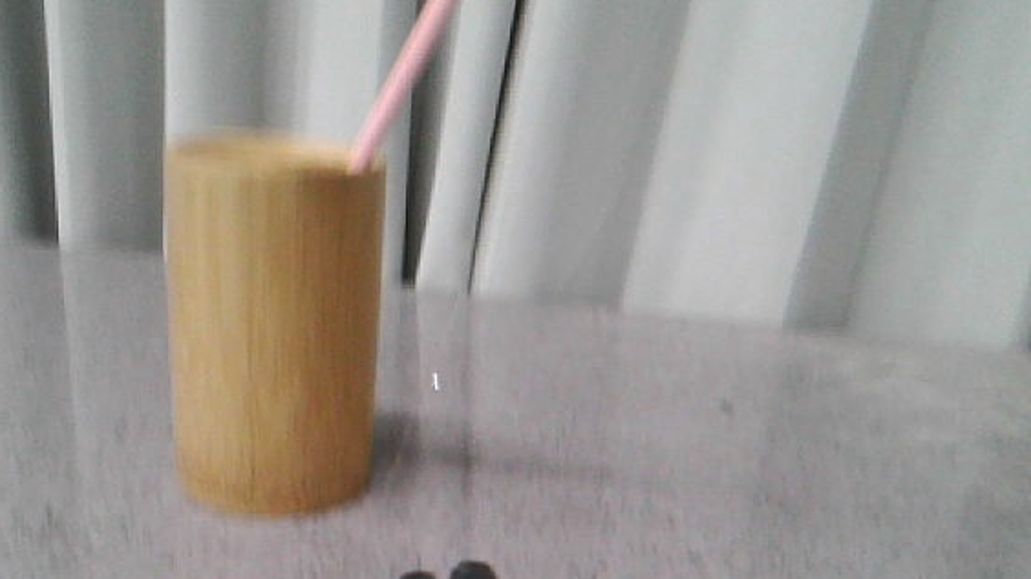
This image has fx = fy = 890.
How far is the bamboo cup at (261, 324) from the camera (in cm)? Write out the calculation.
Physical span ≈ 7.5 cm
Opposite edges: (170, 324), (377, 324)
Apparent span = 377 − 170 = 207 px
Depth = focal length × physical span ÷ apparent span = 890 × 7.5 ÷ 207 = 32.2 cm
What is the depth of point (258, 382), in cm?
32.3
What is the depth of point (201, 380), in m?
0.329
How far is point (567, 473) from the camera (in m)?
0.406
